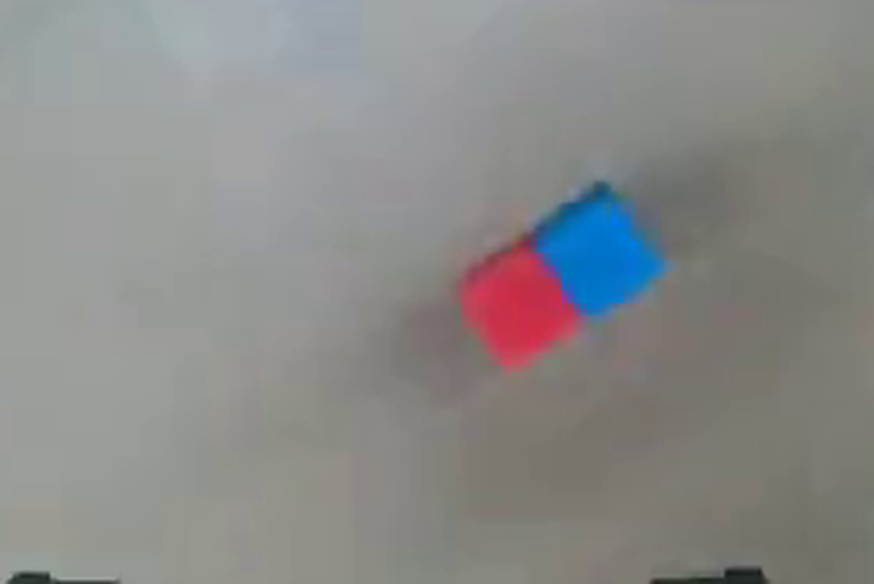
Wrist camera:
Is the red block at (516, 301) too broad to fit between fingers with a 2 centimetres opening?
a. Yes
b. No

a

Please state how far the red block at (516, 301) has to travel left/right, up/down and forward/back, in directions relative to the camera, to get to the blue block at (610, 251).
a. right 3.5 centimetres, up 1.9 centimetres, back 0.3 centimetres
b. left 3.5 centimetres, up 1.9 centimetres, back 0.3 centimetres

a

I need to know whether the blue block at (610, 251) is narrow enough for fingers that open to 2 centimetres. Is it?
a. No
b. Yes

a

